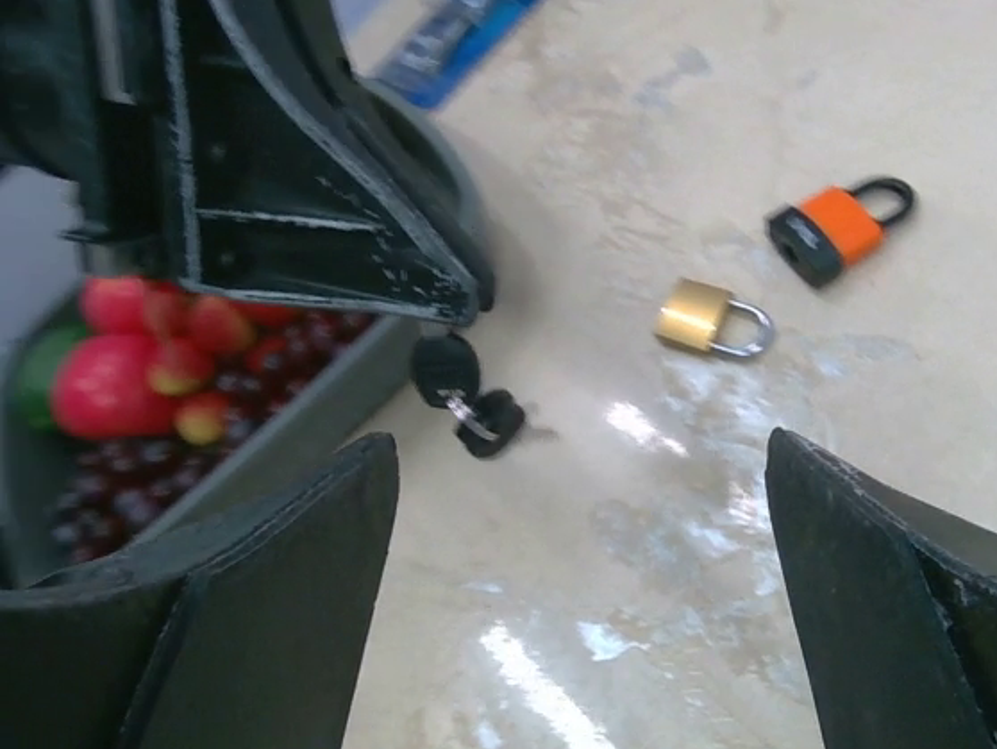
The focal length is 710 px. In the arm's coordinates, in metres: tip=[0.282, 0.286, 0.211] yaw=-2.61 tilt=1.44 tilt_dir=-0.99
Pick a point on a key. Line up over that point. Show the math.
Key: pixel (447, 367)
Where the gripper would land: (743, 623)
Error right in the image ≈ -0.053 m
Error up in the image ≈ 0.048 m
Image right, in the arm's axes = (cos(yaw), sin(yaw)) = (cos(-2.61), sin(-2.61)) = (-0.862, -0.507)
Image up, in the arm's axes = (-sin(yaw), cos(yaw)) = (0.507, -0.862)
Move = error right · image right + error up · image up = -0.053 · (-0.862, -0.507) + 0.048 · (0.507, -0.862) = (0.070, -0.015) m
Goal = tip + move = (0.282, 0.286) + (0.070, -0.015) = (0.352, 0.271) m
Distance to move = √(0.070² + (-0.015)²) = 0.072 m
Lined up before moving (within 0.02 m)? 0.072 ≥ 0.02, so no
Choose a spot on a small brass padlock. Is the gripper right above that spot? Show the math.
Small brass padlock: pixel (692, 315)
Where the gripper would land: (743, 623)
Error right in the image ≈ -0.005 m
Error up in the image ≈ 0.151 m
Image right, in the arm's axes = (cos(yaw), sin(yaw)) = (cos(-2.61), sin(-2.61)) = (-0.862, -0.507)
Image up, in the arm's axes = (-sin(yaw), cos(yaw)) = (0.507, -0.862)
Move = error right · image right + error up · image up = -0.005 · (-0.862, -0.507) + 0.151 · (0.507, -0.862) = (0.081, -0.128) m
Goal = tip + move = (0.282, 0.286) + (0.081, -0.128) = (0.363, 0.158) m
Distance to move = √(0.081² + (-0.128)²) = 0.151 m
Lined up (within 0.02 m)? 0.151 ≥ 0.02, so no
